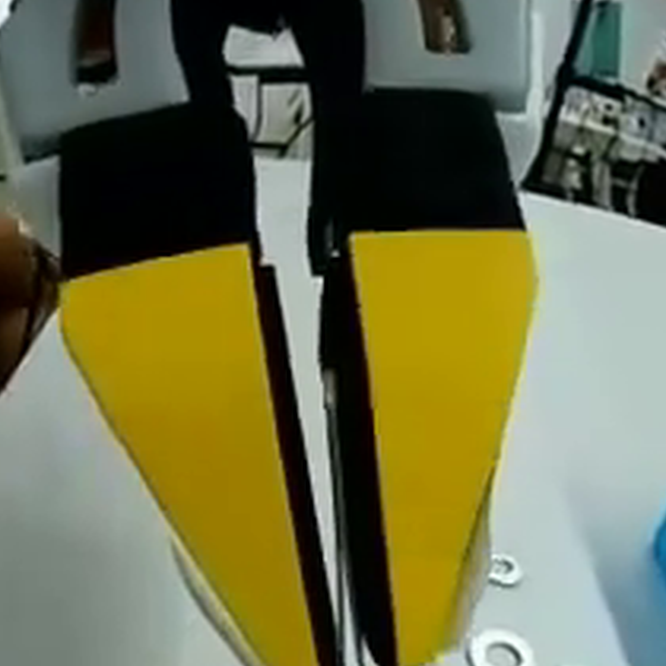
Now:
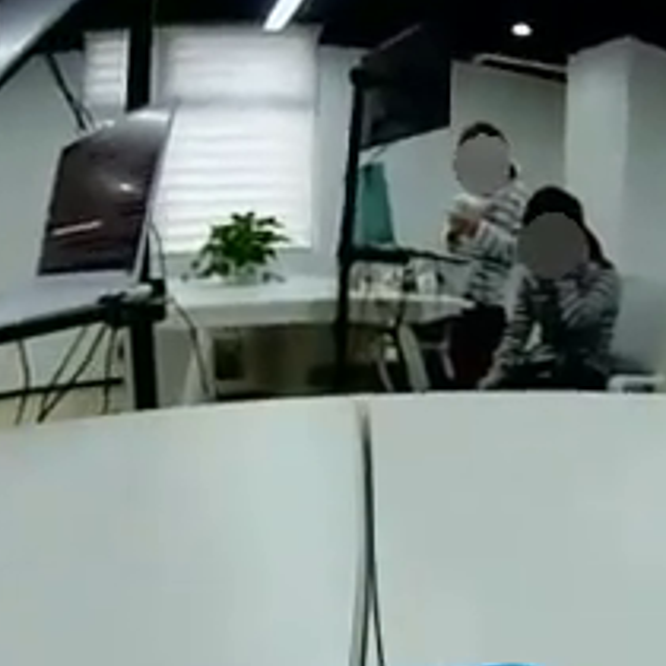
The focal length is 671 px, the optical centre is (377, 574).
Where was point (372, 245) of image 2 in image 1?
[594, 76]
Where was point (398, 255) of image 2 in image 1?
[615, 90]
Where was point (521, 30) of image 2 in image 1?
out of view
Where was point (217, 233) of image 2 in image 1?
hidden
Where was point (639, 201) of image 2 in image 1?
out of view
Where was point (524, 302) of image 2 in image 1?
out of view
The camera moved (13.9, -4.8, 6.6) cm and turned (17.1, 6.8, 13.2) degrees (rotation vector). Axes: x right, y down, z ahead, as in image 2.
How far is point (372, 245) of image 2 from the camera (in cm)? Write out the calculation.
In image 1: (594, 76)
Lens distortion: too large to triangulate
Depth ~ 168.3 cm
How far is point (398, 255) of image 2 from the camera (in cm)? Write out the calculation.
In image 1: (615, 90)
Lens distortion: too large to triangulate
Depth ~ 168.0 cm
